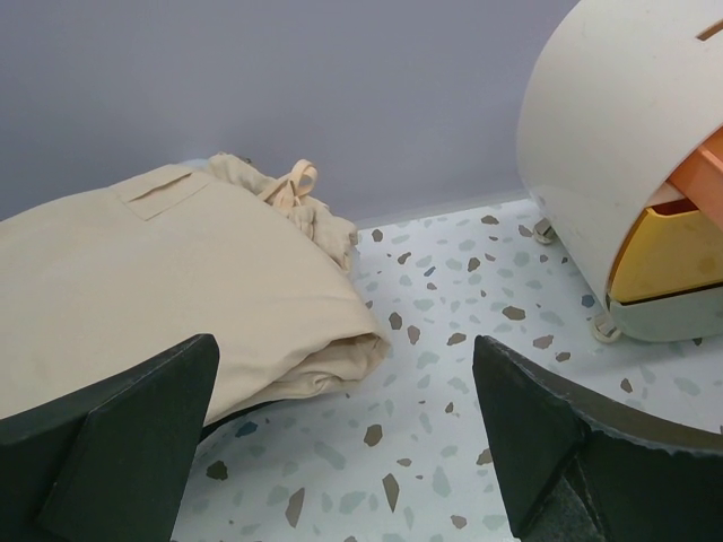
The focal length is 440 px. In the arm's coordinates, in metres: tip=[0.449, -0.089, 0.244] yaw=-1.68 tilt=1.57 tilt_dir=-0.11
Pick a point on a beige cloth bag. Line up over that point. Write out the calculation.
Beige cloth bag: pixel (124, 270)
Spot straight below the gripper: (402, 517)
Offset right in the picture ~ -0.175 m
Offset up in the picture ~ 0.127 m
Picture right, in the arm's axes = (cos(yaw), sin(yaw)) = (cos(-1.68), sin(-1.68)) = (-0.109, -0.994)
Picture up, in the arm's axes = (-sin(yaw), cos(yaw)) = (0.994, -0.109)
Move = offset right * picture right + offset up * picture up = -0.175 * (-0.109, -0.994) + 0.127 * (0.994, -0.109) = (0.145, 0.160) m
New position = tip + move = (0.449, -0.089) + (0.145, 0.160) = (0.594, 0.071) m
Length of the move = sqrt(0.145**2 + 0.160**2) = 0.216 m
Lined up to begin with (within 0.02 m)? 0.216 >= 0.02, so no
